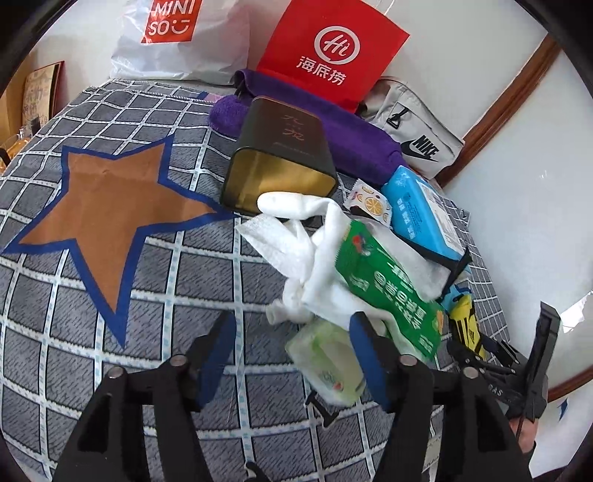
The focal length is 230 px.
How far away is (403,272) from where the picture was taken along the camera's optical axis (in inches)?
5.96

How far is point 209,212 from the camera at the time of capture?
0.547ft

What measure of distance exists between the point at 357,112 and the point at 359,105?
0.073ft

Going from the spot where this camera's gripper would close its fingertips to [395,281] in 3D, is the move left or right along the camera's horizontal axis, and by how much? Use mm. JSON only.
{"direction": "right", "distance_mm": 73}

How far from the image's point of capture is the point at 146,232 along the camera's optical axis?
13.3 cm

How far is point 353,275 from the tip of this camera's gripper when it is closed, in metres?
0.044

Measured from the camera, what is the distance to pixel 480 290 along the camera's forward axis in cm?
35.7

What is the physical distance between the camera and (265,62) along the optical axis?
0.306 m

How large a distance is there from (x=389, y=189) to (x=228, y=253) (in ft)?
0.825

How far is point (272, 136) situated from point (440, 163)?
1.901 feet

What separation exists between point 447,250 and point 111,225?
0.309 m

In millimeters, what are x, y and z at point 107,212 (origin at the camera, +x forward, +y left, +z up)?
(123, 136, 33)

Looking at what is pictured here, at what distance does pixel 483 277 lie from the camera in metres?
0.400

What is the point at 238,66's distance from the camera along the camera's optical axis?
0.286 meters

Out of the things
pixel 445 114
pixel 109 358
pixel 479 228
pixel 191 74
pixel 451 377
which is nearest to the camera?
pixel 451 377

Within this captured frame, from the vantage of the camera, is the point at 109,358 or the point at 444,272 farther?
the point at 444,272

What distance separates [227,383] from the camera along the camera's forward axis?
0.368ft

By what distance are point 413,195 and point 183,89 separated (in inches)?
14.32

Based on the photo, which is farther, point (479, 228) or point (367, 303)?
point (479, 228)

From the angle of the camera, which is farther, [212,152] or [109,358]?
[212,152]

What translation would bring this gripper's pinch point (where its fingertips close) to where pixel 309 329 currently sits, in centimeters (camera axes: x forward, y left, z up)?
(0.1, -1.0, -0.8)

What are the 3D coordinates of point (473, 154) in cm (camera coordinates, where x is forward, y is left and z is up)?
(56.5, -64.9, 37.5)

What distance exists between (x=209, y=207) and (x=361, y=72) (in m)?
0.409

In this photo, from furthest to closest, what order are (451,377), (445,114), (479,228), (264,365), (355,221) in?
(479,228), (445,114), (355,221), (264,365), (451,377)

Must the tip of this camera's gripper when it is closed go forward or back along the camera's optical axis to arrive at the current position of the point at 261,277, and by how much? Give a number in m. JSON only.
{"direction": "forward", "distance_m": 0.028}

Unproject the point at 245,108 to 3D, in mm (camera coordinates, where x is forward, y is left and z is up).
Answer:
(209, 53, 165)

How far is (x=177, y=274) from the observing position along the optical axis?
130 mm
